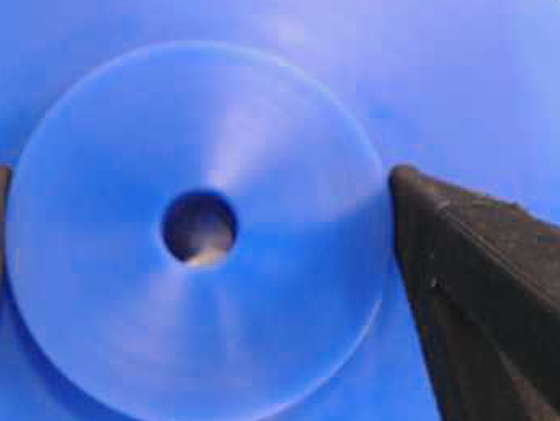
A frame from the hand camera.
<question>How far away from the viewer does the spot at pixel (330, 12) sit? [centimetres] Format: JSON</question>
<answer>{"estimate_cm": 17.6}</answer>
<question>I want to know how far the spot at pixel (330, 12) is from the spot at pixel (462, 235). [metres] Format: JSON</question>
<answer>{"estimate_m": 0.056}</answer>
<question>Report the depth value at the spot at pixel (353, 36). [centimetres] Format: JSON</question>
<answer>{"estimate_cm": 17.5}</answer>
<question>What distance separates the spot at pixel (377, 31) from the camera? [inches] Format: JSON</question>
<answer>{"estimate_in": 6.9}</answer>
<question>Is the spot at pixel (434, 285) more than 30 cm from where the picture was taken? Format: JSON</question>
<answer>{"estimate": false}</answer>
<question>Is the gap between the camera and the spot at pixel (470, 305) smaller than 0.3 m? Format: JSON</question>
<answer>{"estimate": true}</answer>
